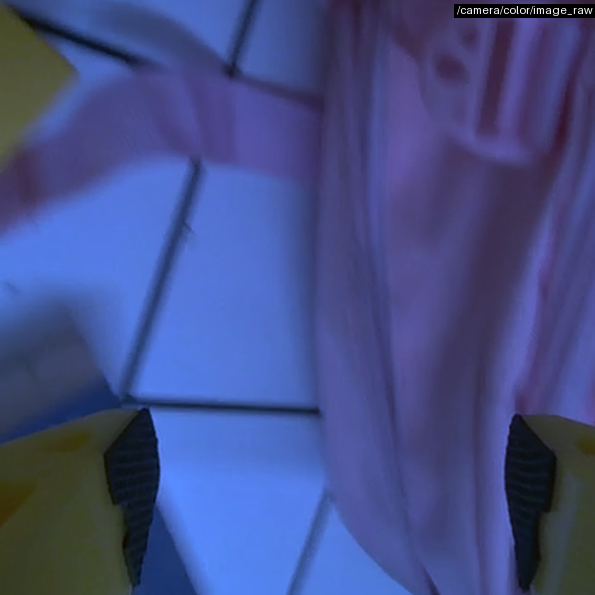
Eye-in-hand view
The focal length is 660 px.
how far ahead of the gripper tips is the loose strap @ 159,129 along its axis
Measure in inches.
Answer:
Roughly 4.2 inches.
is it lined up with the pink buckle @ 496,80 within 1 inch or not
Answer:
No.
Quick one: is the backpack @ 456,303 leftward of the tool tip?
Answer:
No.
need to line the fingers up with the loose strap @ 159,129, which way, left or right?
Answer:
The answer is left.
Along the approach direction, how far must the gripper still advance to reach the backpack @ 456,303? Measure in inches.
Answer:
2.9 inches forward.
